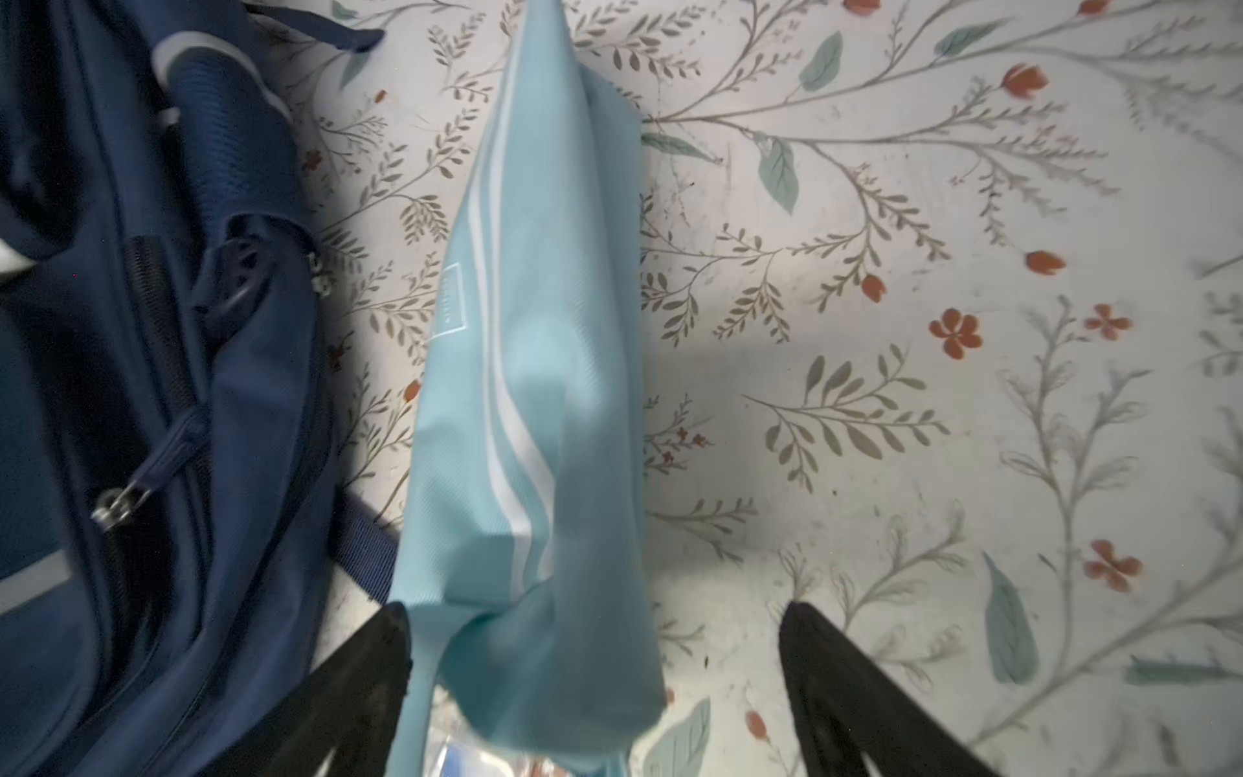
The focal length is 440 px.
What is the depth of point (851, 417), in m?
0.160
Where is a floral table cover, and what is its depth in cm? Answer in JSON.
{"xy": [939, 265], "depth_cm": 16.6}
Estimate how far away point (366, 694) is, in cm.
7.1
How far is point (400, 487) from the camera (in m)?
0.188
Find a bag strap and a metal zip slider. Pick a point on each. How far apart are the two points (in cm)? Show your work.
Bag strap: at (360, 543), depth ≈ 18.4 cm
Metal zip slider: at (118, 503), depth ≈ 14.6 cm
Offset across the image ≈ 6.6 cm
Depth offset = 18.4 - 14.6 = 3.8 cm
Straight-line distance = sqrt(offset across the image^2 + depth offset^2) = sqrt(6.6^2 + 3.8^2) = 7.6 cm
